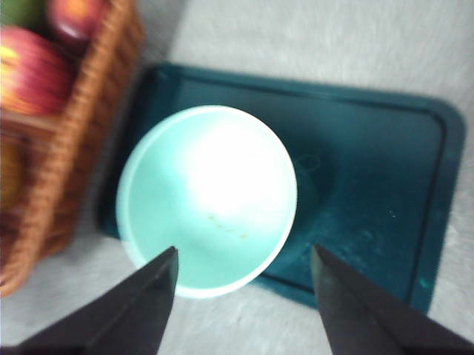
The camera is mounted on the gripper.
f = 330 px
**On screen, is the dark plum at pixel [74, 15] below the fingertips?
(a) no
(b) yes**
(a)

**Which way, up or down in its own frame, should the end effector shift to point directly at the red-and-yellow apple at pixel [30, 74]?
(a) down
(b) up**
(b)

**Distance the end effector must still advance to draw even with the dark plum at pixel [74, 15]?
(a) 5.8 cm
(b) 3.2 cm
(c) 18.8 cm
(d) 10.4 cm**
(c)

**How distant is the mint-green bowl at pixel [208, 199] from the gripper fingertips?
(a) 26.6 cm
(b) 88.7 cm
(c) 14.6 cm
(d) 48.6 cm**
(c)

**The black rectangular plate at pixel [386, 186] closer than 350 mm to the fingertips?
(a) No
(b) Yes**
(b)

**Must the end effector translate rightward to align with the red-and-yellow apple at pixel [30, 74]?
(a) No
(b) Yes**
(a)

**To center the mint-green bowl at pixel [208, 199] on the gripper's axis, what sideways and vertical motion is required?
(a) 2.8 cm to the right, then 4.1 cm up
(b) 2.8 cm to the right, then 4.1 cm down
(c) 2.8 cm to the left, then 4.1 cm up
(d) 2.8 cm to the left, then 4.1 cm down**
(d)

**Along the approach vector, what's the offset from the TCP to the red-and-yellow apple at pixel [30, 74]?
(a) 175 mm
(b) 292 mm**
(a)

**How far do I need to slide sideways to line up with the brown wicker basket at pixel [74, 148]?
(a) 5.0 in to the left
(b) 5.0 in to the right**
(a)

